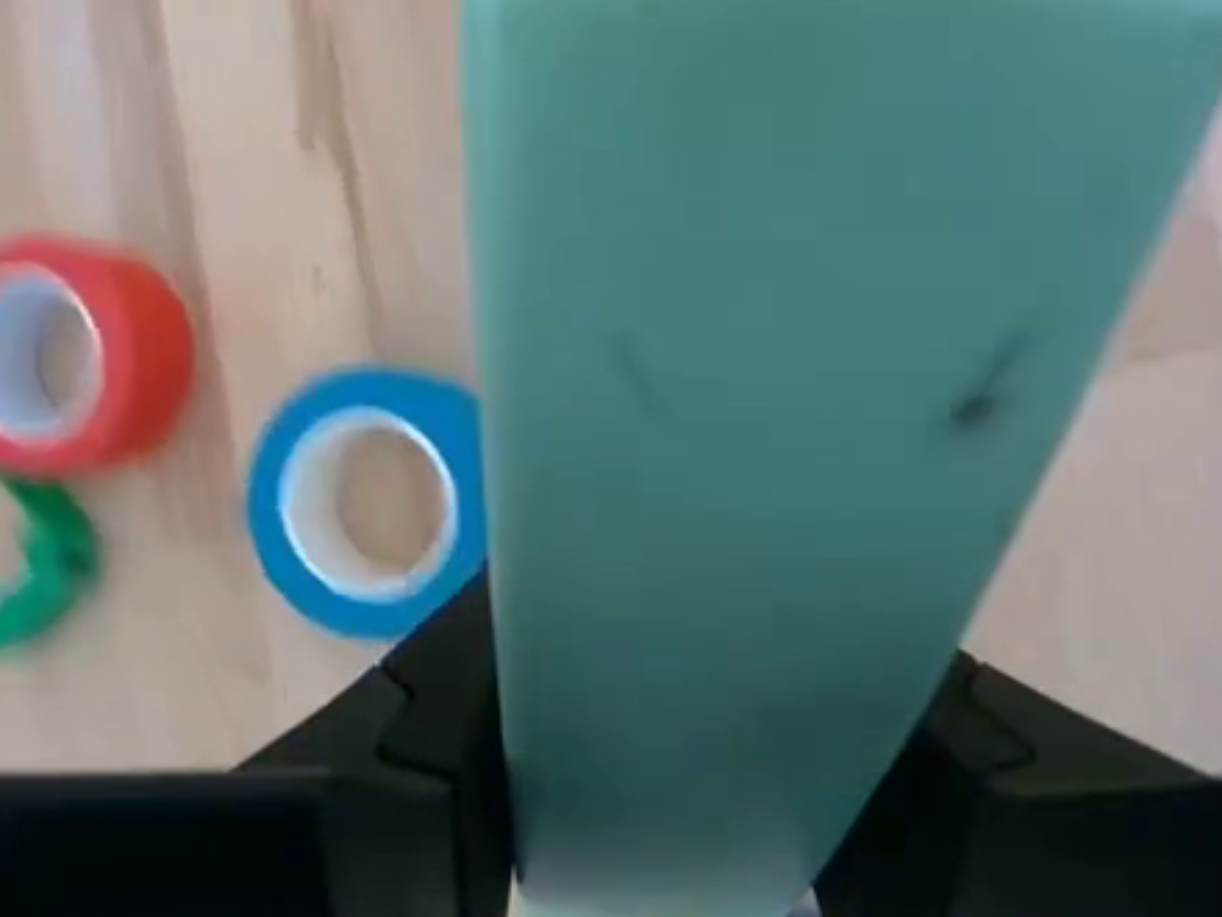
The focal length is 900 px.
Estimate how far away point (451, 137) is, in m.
0.225
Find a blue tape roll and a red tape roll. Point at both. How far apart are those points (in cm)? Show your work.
Blue tape roll: at (362, 598), depth ≈ 20.4 cm
Red tape roll: at (40, 276), depth ≈ 22.3 cm
Gap across the image ≈ 11.5 cm
Depth gap = 22.3 - 20.4 = 1.9 cm
Total distance = √(gap across the image² + depth gap²) = √(11.5² + 1.9²) = 11.7 cm
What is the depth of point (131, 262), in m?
0.239
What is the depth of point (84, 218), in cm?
24.9
